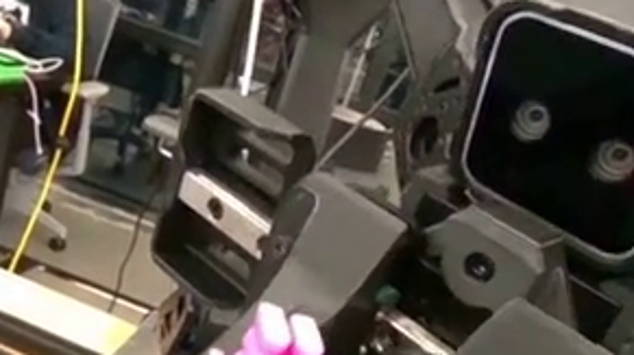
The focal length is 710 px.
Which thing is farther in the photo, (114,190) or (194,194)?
(114,190)

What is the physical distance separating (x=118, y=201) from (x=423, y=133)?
10.424 feet

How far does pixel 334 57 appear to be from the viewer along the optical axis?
479mm

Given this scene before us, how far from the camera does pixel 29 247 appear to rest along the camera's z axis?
8.159ft

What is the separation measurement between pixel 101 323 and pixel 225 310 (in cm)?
49.1

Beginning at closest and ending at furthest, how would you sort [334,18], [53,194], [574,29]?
[574,29], [334,18], [53,194]

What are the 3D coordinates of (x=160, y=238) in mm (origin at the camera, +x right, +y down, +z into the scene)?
(-47, 18, 207)

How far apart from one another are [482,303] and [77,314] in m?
0.560

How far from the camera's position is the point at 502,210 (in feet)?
0.542

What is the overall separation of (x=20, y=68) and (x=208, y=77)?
1229 millimetres

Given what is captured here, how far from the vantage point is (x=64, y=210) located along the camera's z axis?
2.994 meters

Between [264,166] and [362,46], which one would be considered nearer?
[264,166]

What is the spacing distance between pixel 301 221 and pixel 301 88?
32.6 centimetres

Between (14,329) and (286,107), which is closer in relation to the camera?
(286,107)

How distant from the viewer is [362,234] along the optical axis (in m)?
0.155

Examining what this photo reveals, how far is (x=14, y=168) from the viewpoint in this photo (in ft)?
7.254

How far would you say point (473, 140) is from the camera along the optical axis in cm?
16.7

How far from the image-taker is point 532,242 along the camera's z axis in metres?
0.156

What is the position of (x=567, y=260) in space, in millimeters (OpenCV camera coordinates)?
(55, 19, 163)

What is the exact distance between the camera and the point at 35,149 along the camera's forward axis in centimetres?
220.5

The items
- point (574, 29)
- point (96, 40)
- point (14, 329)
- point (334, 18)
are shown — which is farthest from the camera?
point (96, 40)

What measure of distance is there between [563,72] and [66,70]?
2344 mm

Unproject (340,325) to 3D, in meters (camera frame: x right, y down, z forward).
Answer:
(0.005, 0.031, 0.147)
